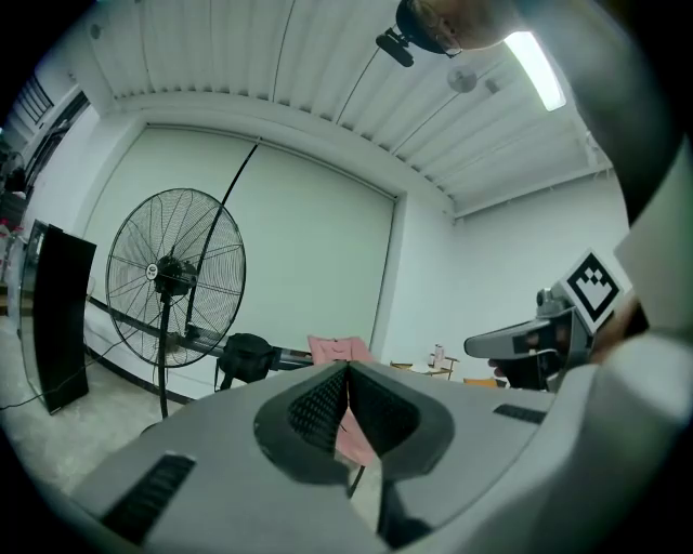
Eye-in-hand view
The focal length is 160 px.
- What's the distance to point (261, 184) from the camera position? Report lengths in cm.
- 141.3cm
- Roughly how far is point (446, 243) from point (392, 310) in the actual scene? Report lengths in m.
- 1.365m
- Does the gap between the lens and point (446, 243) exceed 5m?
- No
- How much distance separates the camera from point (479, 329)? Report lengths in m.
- 1.670m
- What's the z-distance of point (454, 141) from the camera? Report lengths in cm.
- 129.0cm
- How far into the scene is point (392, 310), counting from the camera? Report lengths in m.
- 1.638m
